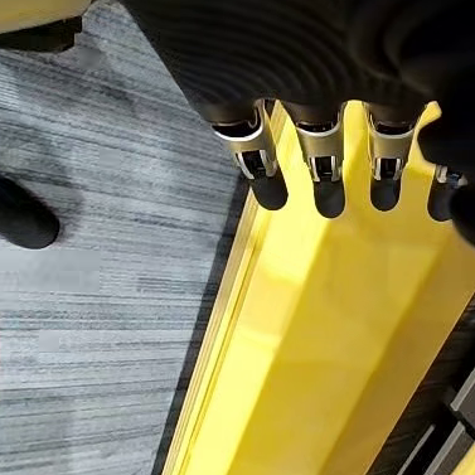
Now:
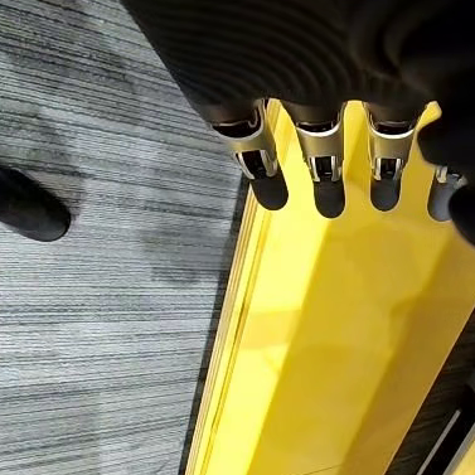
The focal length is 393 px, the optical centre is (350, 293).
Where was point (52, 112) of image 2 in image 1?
[49, 125]
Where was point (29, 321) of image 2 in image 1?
[9, 327]
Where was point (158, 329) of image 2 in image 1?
[139, 338]
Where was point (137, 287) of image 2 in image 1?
[121, 297]
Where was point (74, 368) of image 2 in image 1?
[51, 374]
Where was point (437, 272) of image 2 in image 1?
[417, 296]
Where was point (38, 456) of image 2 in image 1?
[7, 462]
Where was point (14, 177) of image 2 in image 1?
[6, 185]
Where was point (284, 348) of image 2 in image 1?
[266, 364]
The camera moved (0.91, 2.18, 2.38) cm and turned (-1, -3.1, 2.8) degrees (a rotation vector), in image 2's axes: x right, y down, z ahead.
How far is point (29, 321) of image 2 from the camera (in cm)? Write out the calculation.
Same point in image 1: (9, 327)
Lens distortion: small
Without the rotation = (9, 327) rotated by (1, 3.1, -2.8) degrees = (47, 334)
Shift in x = 47 − 29 = 18 px
Pixels from centre = 47 − 350 = -303 px
Depth = (focal length × move right − pixels from centre × move ahead) / shift = (393 × 0.91 − (-303) × 2.38) / 18 = (357.63 − (-721.14)) / 18 = 1078.77 / 18 = 59.9 cm
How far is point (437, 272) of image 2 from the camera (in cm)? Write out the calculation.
Same point in image 1: (417, 296)
Lens distortion: small
Without the rotation = (417, 296) rotated by (1, 3.1, -2.8) degrees = (439, 285)
Shift in y = 285 − 272 = 13 px
Pixels from centre = 285 − 293 = -8 px
Depth = (focal length × move down − pixels from centre × move ahead) / shift = (393 × 2.18 − (-8) × 2.38) / 13 = (856.74 − (-19.04)) / 13 = 875.78 / 13 = 67.4 cm
